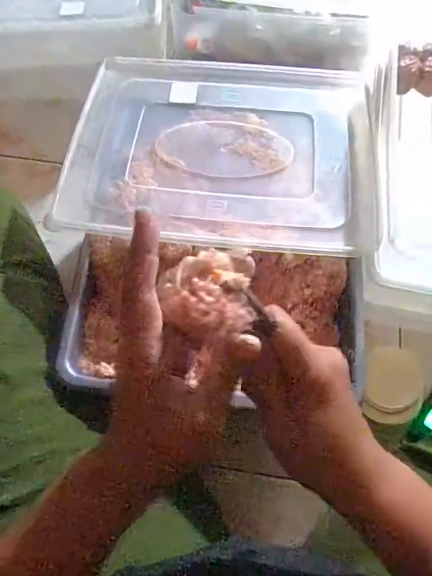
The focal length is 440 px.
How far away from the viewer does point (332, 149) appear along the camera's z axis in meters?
0.518

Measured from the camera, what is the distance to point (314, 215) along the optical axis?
18.91 inches

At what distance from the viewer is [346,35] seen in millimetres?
683

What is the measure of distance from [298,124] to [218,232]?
18.6 centimetres

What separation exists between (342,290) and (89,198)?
0.302 metres

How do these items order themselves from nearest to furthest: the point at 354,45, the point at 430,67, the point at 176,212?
the point at 176,212 < the point at 430,67 < the point at 354,45

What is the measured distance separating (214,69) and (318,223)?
27.0cm

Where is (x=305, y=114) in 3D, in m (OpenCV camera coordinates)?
(0.111, -0.216, 0.545)

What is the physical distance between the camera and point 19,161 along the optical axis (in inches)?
27.18

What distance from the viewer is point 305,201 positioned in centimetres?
48.8

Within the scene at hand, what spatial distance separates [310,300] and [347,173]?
0.154 meters

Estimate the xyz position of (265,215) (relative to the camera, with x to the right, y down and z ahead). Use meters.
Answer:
(0.055, -0.080, 0.484)

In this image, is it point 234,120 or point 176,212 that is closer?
point 176,212

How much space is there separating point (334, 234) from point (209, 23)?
45.5 cm

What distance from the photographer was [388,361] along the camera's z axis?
0.537 m

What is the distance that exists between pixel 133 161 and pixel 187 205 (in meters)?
0.092

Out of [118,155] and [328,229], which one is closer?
[328,229]

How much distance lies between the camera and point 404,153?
53.5 centimetres

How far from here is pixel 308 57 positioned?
711 mm

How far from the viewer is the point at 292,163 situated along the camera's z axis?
512 mm

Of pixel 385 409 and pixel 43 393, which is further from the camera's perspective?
pixel 385 409

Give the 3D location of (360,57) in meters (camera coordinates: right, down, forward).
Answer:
(0.231, -0.369, 0.702)

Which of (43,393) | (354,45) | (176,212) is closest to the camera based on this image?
(43,393)
